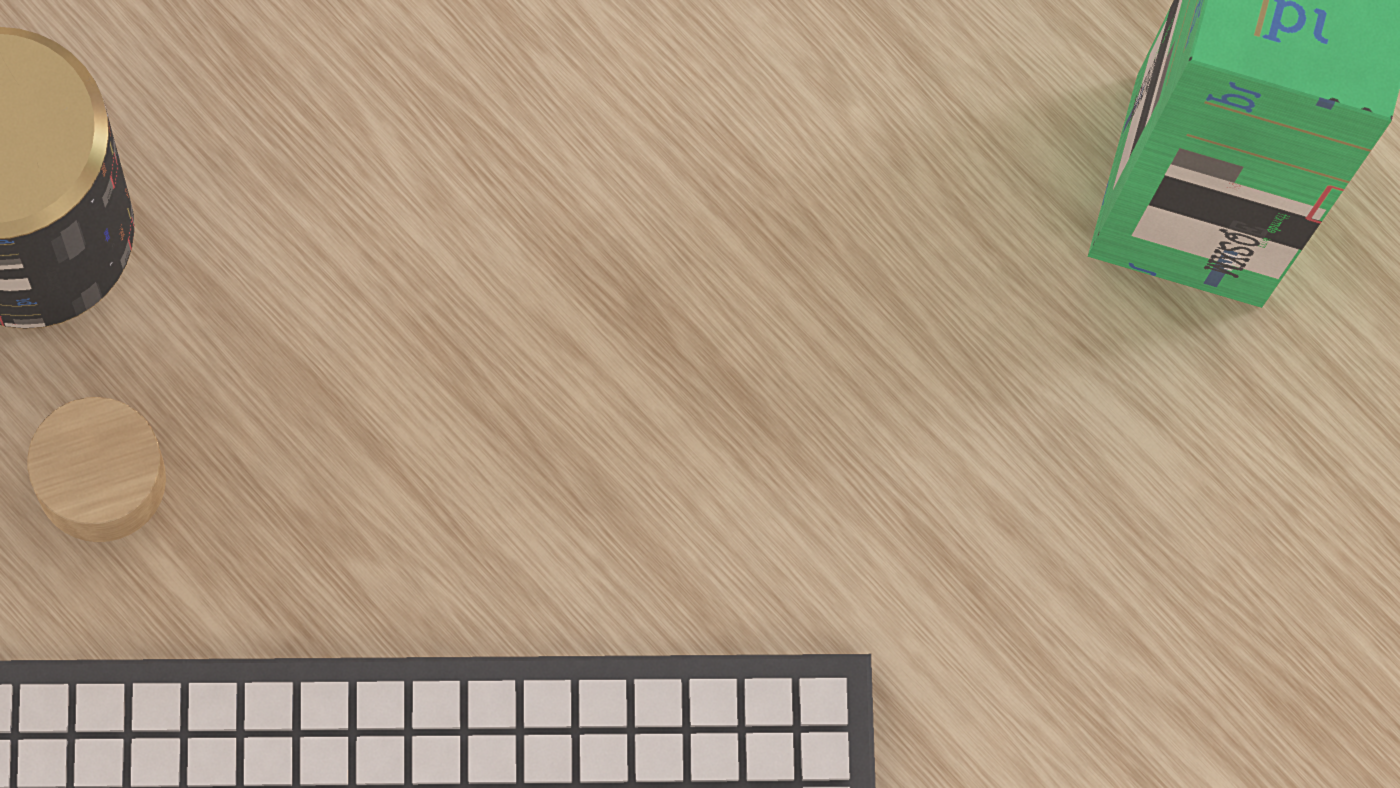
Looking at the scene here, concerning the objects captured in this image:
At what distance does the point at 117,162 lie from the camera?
1.266 meters

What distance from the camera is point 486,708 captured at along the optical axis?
1278 mm

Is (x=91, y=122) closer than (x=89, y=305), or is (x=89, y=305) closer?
(x=91, y=122)

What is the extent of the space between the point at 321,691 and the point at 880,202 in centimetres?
27.1

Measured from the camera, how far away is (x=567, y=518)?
51.77 inches

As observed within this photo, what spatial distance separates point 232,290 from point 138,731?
0.165 meters

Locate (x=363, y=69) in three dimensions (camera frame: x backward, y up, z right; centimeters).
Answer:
(-135.6, 11.8, -12.2)

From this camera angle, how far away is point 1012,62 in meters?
1.372

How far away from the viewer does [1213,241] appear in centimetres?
130.2

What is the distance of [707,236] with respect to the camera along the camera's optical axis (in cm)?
134.7

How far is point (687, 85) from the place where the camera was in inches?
53.61

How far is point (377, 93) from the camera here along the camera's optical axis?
1354 millimetres

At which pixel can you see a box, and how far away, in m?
(1246,137), 1.206 m

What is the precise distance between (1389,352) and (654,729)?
303 mm

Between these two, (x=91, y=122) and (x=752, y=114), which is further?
(x=752, y=114)

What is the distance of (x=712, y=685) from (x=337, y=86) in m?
0.261

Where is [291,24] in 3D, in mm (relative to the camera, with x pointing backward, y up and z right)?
(-1359, 134, -149)
